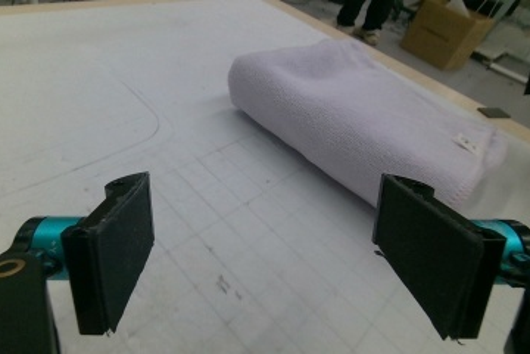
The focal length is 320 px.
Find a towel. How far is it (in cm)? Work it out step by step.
Location: (362, 117)
Edge pixels: (252, 54), (474, 189)
Size in the image = sqrt((474 - 252)**2 + (189 - 54)**2) = 260 px
Real size ~ 17.2 cm
Depth = focal length * real size / size in the image = 320 * 17.2 / 260 = 21.2 cm
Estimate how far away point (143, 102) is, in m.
0.258
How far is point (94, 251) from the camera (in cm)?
6.5
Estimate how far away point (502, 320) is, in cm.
18.1
